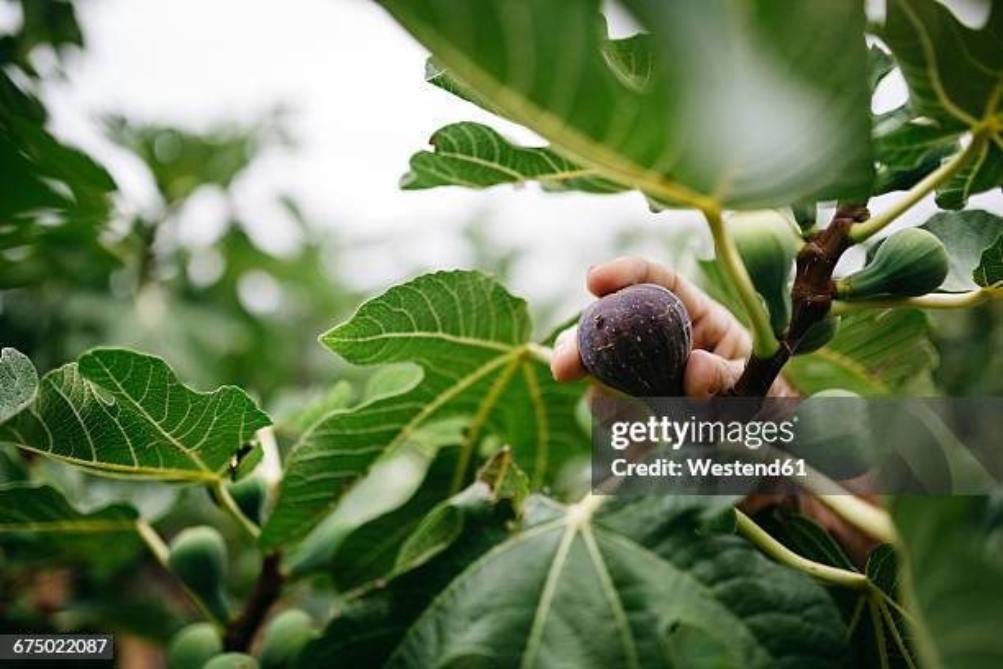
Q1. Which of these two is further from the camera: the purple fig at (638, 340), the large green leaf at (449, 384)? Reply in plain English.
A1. Of the pair the purple fig at (638, 340) and the large green leaf at (449, 384), the one farther out is the large green leaf.

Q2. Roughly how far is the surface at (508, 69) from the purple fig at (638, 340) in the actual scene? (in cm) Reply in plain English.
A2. The actual distance between the surface at (508, 69) and the purple fig at (638, 340) is close to 12.7 centimeters.

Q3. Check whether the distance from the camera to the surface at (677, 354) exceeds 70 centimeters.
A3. no

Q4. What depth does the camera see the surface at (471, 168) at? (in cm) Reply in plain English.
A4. The scene depth at the surface at (471, 168) is 48.6 centimeters.

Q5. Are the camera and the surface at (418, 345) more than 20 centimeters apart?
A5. yes

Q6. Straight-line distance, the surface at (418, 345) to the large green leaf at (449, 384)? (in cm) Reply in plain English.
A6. Straight-line distance, the surface at (418, 345) to the large green leaf at (449, 384): 3.4 centimeters.

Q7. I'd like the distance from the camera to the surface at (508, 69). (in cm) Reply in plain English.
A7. The surface at (508, 69) has a depth from the camera of 37.2 centimeters.

